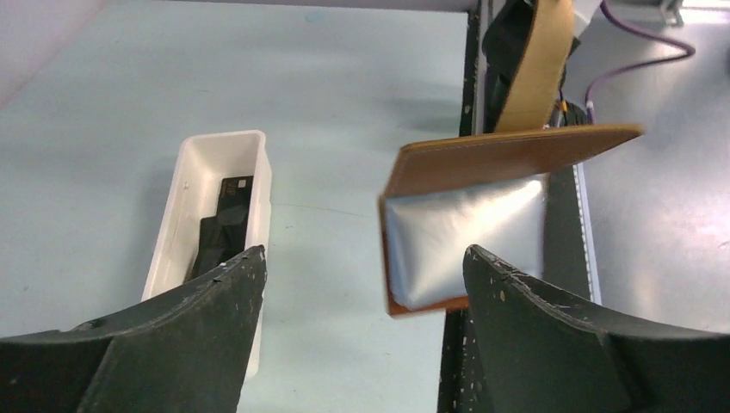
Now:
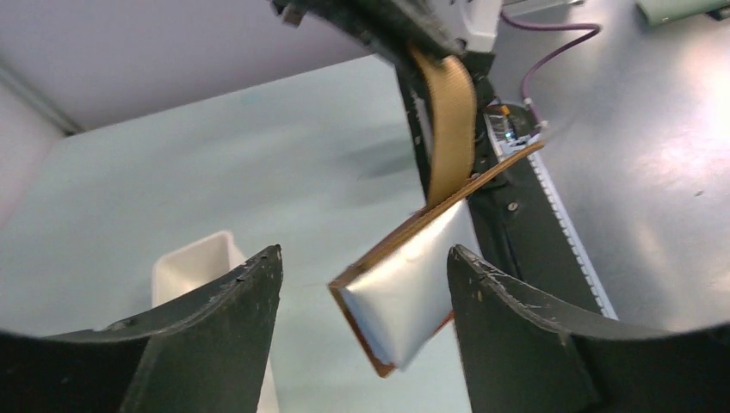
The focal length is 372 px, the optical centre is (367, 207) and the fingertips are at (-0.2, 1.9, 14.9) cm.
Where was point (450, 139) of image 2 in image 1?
[538, 72]
